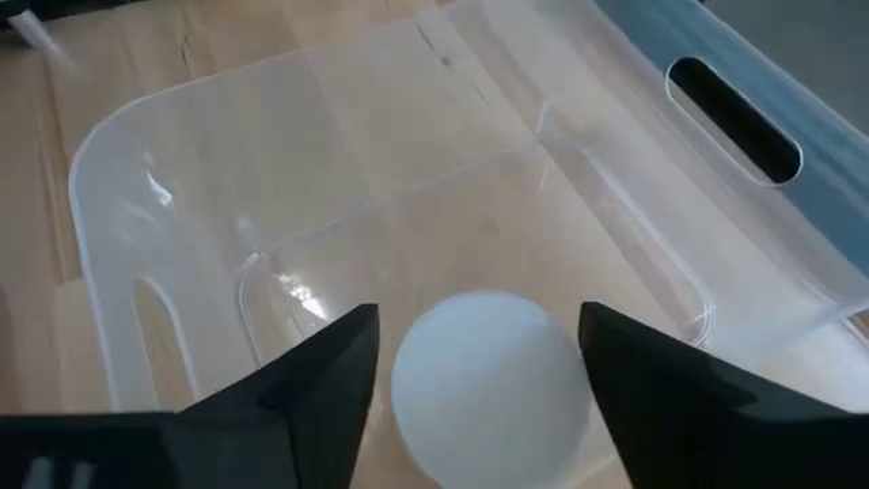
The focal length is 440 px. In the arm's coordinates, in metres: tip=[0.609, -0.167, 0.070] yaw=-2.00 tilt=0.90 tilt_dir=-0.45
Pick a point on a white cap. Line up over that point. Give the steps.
White cap: pixel (492, 383)
Where the gripper would land: (488, 318)
Error right in the picture ~ -0.002 m
Error up in the picture ~ -0.018 m
Picture right, in the arm's axes = (cos(yaw), sin(yaw)) = (cos(-2.00), sin(-2.00)) = (-0.416, -0.909)
Picture up, in the arm's axes = (-sin(yaw), cos(yaw)) = (0.909, -0.416)
Move = error right * picture right + error up * picture up = -0.002 * (-0.416, -0.909) + (-0.018) * (0.909, -0.416) = (-0.016, 0.009) m
Goal = tip + move = (0.609, -0.167) + (-0.016, 0.009) = (0.593, -0.158) m
Length of the move = sqrt((-0.016)**2 + 0.009**2) = 0.018 m
Already lined up (within 0.02 m)? 0.018 < 0.02, so yes
